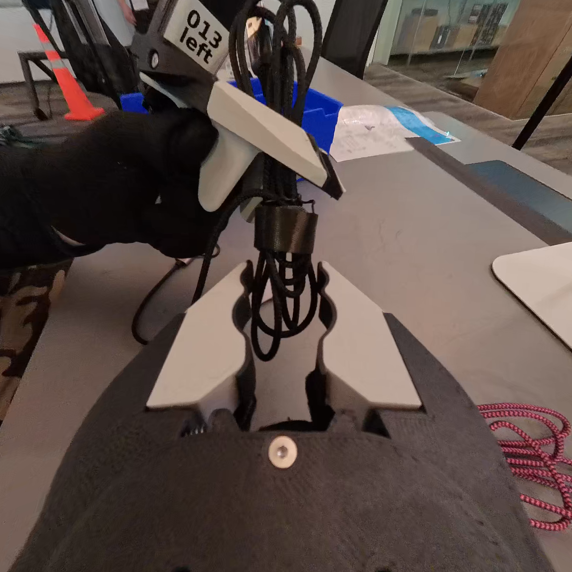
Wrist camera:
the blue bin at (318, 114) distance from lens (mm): 329
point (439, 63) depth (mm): 3901
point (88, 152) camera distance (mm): 149
